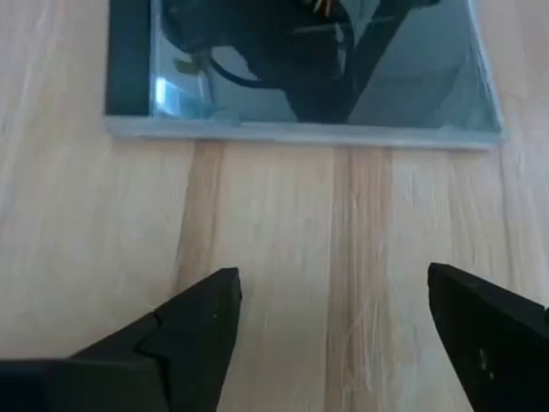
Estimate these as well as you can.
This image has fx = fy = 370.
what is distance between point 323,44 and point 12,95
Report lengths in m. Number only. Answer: 0.099
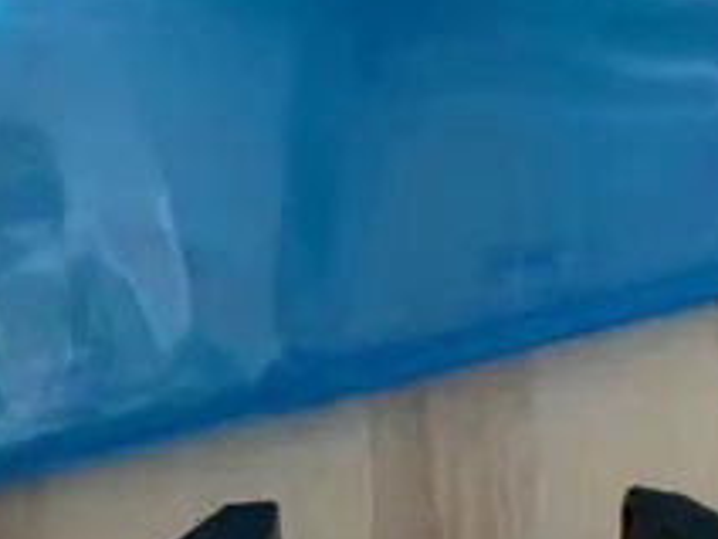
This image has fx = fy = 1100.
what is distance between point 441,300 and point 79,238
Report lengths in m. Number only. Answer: 0.042
